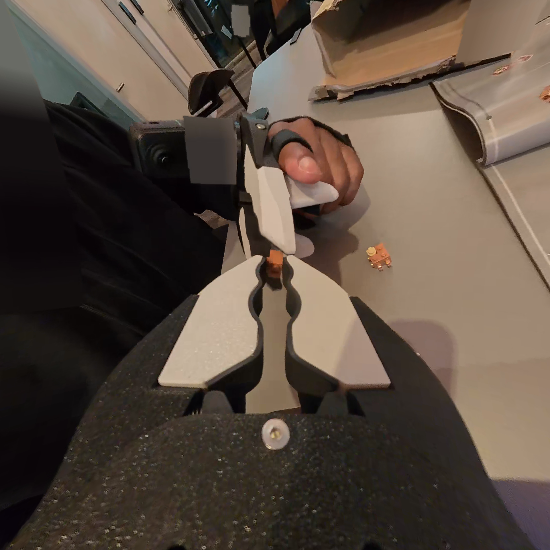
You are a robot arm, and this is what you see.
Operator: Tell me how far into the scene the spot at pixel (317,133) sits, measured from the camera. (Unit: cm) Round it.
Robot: 19 cm.
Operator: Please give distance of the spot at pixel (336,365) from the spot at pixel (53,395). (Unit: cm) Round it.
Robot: 24 cm.
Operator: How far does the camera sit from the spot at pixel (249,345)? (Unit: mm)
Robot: 74 mm.
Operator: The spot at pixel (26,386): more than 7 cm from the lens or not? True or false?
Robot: True.
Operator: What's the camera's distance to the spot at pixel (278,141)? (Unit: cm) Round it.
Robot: 16 cm.
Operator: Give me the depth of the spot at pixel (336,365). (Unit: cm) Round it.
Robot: 7 cm.
